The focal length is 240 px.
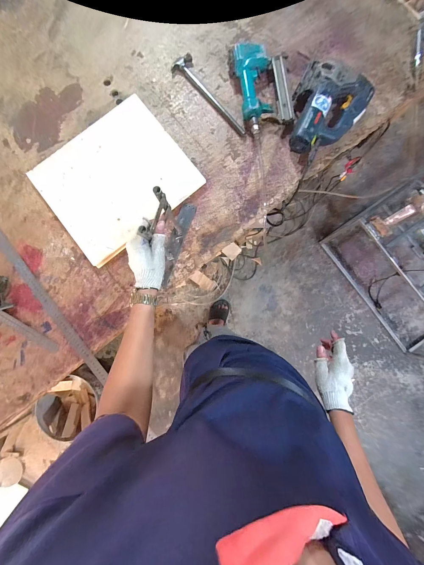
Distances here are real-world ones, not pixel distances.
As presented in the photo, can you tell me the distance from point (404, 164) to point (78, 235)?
1784 mm

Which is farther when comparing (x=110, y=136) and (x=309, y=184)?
(x=309, y=184)

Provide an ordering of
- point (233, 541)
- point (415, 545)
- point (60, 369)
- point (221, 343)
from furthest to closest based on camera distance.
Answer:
1. point (415, 545)
2. point (60, 369)
3. point (221, 343)
4. point (233, 541)

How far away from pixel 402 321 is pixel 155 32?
162.1 cm

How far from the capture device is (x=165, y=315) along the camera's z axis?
137.8 centimetres

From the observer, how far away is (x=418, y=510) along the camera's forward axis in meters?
1.165

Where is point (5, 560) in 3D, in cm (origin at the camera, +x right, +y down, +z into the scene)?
(-12.5, 16.8, 14.6)

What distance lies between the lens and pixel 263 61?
65.7 centimetres

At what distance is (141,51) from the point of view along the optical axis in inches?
27.66

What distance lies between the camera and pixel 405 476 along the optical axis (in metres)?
1.193

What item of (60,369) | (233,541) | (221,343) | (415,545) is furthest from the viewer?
(415,545)

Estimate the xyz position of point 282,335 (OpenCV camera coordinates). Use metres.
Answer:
(0.392, 0.293, 1.340)

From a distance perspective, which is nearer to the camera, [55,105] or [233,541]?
[233,541]

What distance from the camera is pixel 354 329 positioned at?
1.304m

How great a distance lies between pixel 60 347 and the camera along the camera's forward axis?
656 millimetres

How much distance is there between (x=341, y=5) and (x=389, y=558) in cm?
116.6

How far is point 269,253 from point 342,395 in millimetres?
969

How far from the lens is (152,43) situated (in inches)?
27.65

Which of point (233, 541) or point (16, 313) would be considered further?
point (16, 313)

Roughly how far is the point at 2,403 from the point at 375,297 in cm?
161.0

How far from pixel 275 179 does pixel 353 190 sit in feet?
3.111

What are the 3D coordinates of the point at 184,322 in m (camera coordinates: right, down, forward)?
(-0.156, 0.227, 1.379)

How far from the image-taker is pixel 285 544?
14.9 cm
